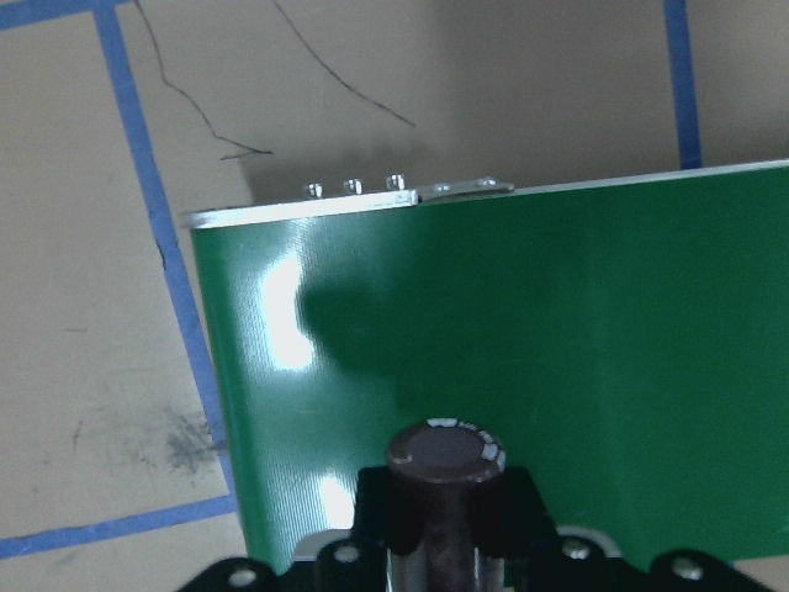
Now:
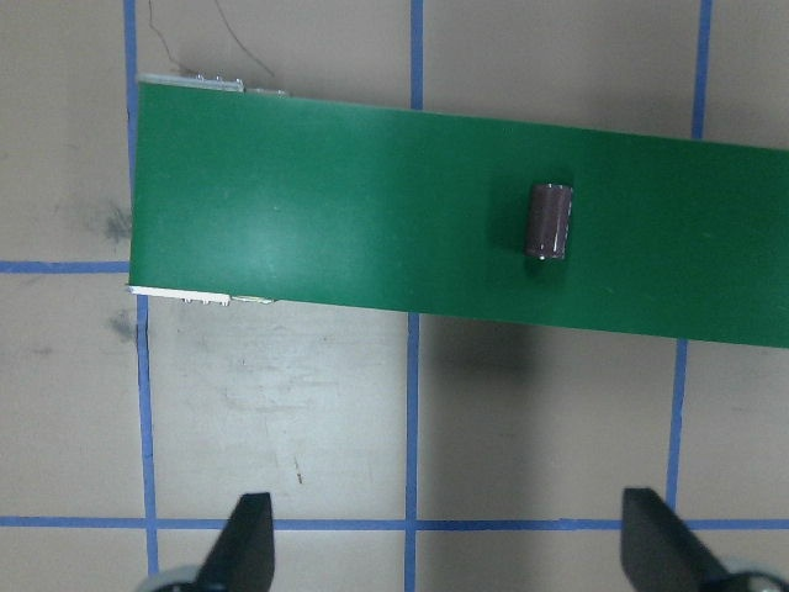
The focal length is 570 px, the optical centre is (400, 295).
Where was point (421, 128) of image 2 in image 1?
out of view
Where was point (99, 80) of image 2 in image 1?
[94, 203]
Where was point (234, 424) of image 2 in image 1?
out of view
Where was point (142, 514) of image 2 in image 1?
out of view
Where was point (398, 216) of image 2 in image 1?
[768, 382]
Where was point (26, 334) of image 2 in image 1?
out of view
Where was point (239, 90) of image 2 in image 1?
[409, 203]
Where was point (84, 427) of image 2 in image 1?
out of view
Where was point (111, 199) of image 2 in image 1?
[167, 403]
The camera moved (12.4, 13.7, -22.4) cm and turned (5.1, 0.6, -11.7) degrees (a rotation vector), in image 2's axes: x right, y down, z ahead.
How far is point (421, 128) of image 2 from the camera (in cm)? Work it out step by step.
Match in image 1: out of view, so can't triangulate
Estimated depth ≈ 42.5 cm
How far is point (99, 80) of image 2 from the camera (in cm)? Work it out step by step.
Match in image 1: (94, 203)
Lens distortion: small
With the camera's turn undone = (94, 203) rotated by (-5.1, -0.6, 11.7) degrees = (111, 194)
Disparity in y = 194 - 80 = 114 px
Pixels from centre = 194 - 295 = -101 px
Depth = (focal length * move down - pixels from centre * move ahead) / disparity = (570 * 13.7 - (-101) * (-22.4)) / 114 = (7809 - 2262.4) / 114 = 5546.6 / 114 = 48.7 cm
